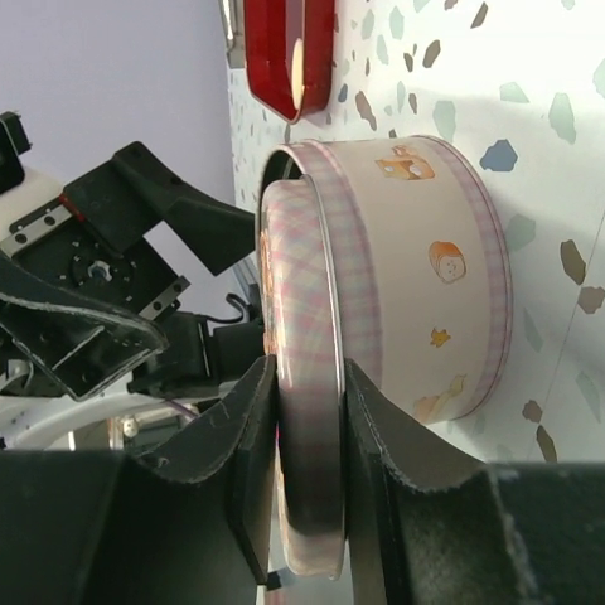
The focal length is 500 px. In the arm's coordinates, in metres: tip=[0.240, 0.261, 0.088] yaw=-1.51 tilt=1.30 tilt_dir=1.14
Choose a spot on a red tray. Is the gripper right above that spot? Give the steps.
Red tray: at (274, 22)
Going straight down, the gripper lands at: (532, 333)
Error right in the image ≈ -0.329 m
Error up in the image ≈ 0.132 m
Image right, in the arm's axes = (cos(yaw), sin(yaw)) = (cos(-1.51), sin(-1.51)) = (0.061, -0.998)
Image up, in the arm's axes = (-sin(yaw), cos(yaw)) = (0.998, 0.061)
Move = error right * image right + error up * image up = -0.329 * (0.061, -0.998) + 0.132 * (0.998, 0.061) = (0.112, 0.336) m
New position = tip + move = (0.240, 0.261) + (0.112, 0.336) = (0.352, 0.597) m
Length of the move = sqrt(0.112^2 + 0.336^2) = 0.354 m
Lined up (within 0.02 m)? 0.354 >= 0.02, so no
